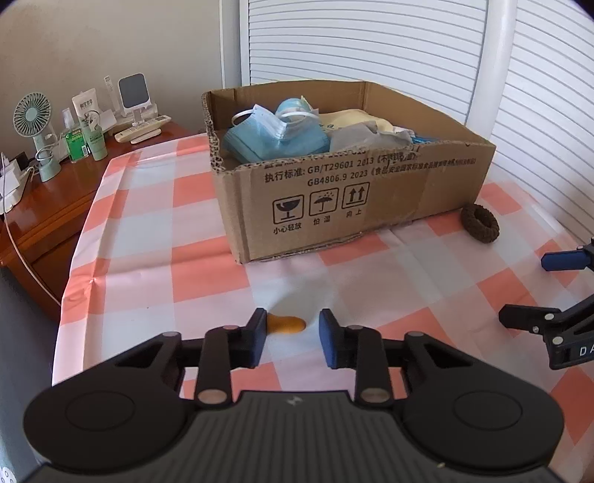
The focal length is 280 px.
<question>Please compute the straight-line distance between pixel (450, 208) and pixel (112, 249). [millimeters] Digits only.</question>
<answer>309</answer>
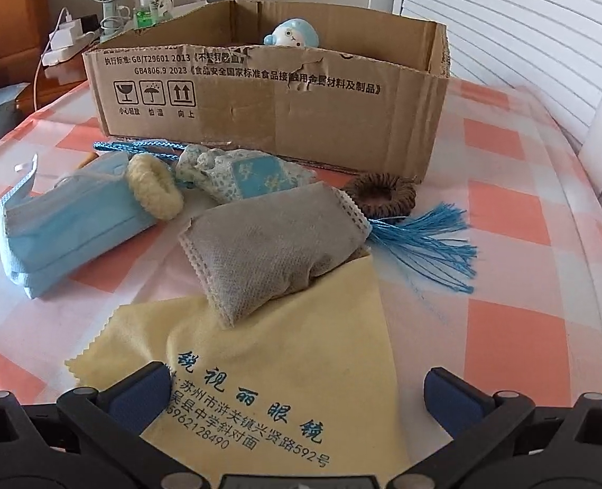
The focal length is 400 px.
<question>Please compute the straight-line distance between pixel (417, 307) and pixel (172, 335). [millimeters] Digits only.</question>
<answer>110</answer>
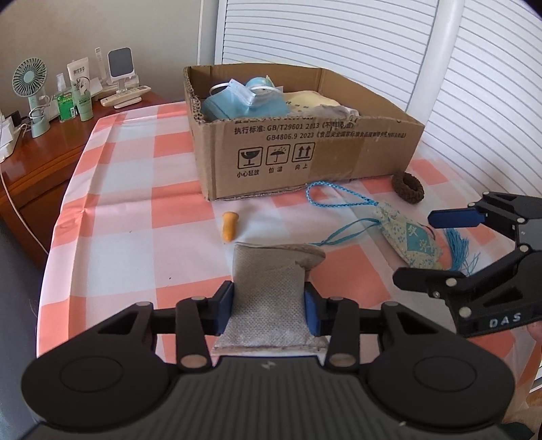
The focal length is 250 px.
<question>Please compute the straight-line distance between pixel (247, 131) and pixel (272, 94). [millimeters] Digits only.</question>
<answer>107</answer>
